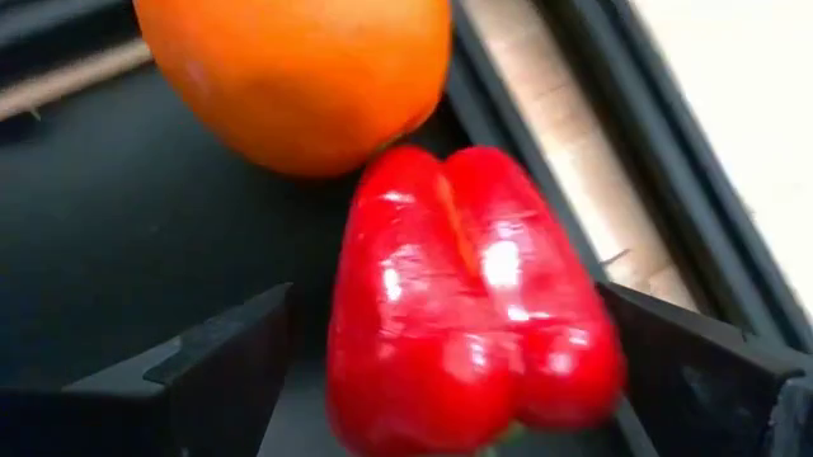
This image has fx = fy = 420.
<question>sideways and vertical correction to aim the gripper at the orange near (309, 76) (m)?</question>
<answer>To face the orange near (309, 76) head-on, the hand should translate 0.032m to the left and 0.055m up.</answer>
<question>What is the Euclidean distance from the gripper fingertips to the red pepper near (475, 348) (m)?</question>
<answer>Right now, the red pepper near (475, 348) is 0.033m from the gripper tips.</answer>
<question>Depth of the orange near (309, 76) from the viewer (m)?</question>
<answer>Along the camera's viewing axis, the orange near (309, 76) is 0.086m out.</answer>
